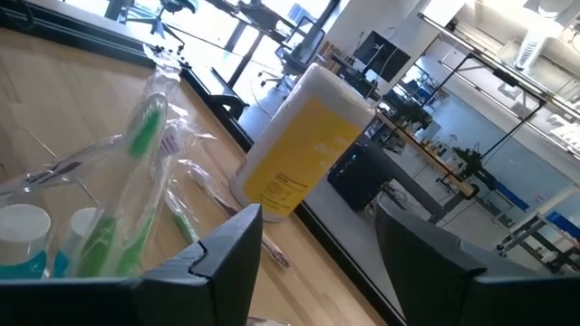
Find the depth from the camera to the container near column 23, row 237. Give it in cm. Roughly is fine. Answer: It's roughly 13 cm from the lens.
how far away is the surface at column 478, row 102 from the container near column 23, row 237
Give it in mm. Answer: Approximately 4710 mm.
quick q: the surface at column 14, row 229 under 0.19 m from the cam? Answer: Yep.
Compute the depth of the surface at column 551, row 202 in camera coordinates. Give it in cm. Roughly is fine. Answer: Its depth is about 369 cm.
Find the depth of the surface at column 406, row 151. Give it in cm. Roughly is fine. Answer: 329 cm, roughly.
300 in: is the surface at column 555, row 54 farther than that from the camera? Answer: Nope.
